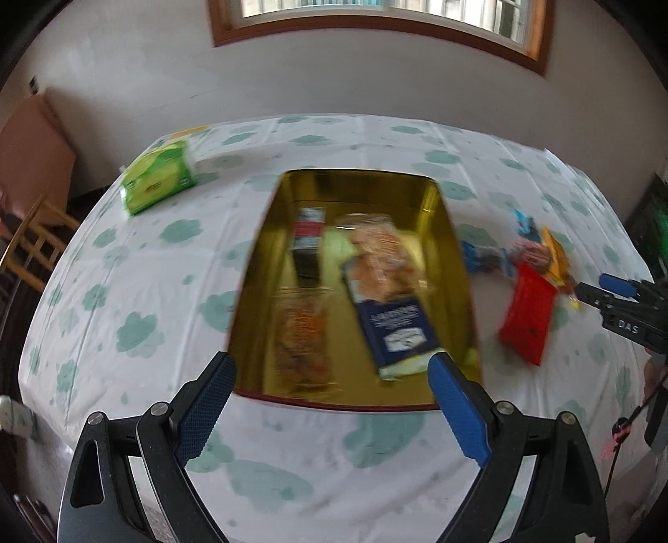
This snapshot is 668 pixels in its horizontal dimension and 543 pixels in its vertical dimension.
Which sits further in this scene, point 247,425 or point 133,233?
point 133,233

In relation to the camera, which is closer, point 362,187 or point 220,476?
point 220,476

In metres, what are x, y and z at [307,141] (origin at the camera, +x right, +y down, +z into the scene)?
(-0.044, -0.251, 0.405)

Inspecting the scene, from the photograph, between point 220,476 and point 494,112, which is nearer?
point 220,476

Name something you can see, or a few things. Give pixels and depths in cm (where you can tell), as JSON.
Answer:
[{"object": "green tissue pack", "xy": [159, 179], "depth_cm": 31.0}, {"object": "gold-lined red tin", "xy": [267, 258], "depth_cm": 24.0}, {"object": "orange-print bag", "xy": [380, 258], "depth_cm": 21.2}, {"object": "red packet", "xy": [528, 318], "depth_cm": 20.1}, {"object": "wooden chair", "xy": [29, 247]}, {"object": "blue cracker pack", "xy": [396, 329], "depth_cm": 19.7}]

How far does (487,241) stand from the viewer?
272 millimetres

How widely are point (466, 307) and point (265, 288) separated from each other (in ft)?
0.58

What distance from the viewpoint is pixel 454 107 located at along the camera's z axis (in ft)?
2.92

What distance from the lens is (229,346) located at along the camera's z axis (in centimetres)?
16.3

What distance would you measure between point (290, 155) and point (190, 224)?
7.68 inches

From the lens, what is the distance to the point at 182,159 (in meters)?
0.31

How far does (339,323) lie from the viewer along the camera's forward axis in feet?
0.73

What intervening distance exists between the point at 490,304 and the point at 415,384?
117 millimetres

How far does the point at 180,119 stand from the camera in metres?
1.01

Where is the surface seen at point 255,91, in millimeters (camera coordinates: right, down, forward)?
(-361, -906, 922)

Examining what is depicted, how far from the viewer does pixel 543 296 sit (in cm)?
21.3

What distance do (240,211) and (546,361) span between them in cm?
39.8

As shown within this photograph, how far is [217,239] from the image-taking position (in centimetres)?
28.3
